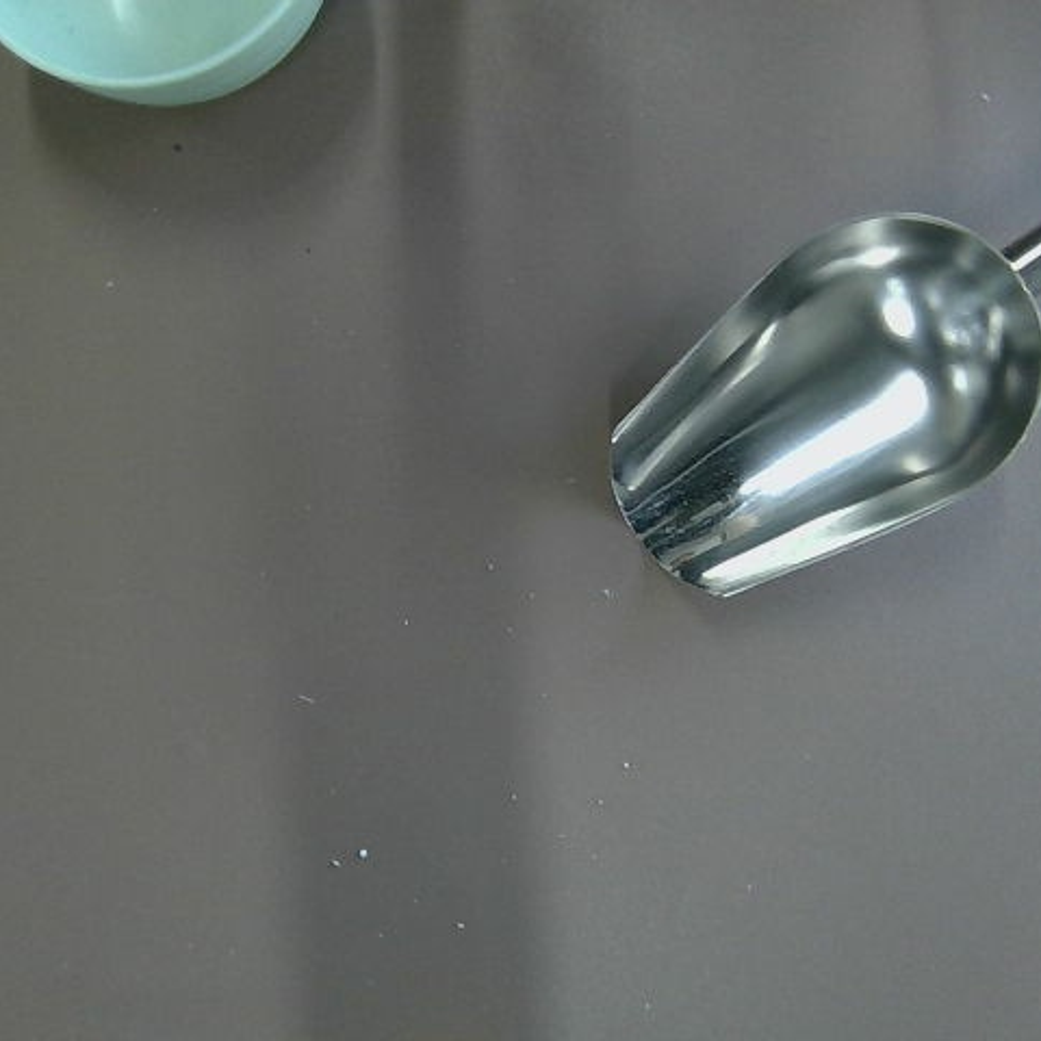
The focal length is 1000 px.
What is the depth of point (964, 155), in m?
0.361
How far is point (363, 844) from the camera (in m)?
0.370
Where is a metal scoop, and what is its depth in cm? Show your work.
Position in the image: (836, 404)
Edges: (894, 215), (1006, 457)
Apparent span = sqrt((1006 - 894)^2 + (457 - 215)^2) = 267 px
Physical span: about 8.7 cm
Depth = focal length * physical span / apparent span = 1000 * 8.7 / 267 = 32.6 cm
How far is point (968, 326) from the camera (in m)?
0.328
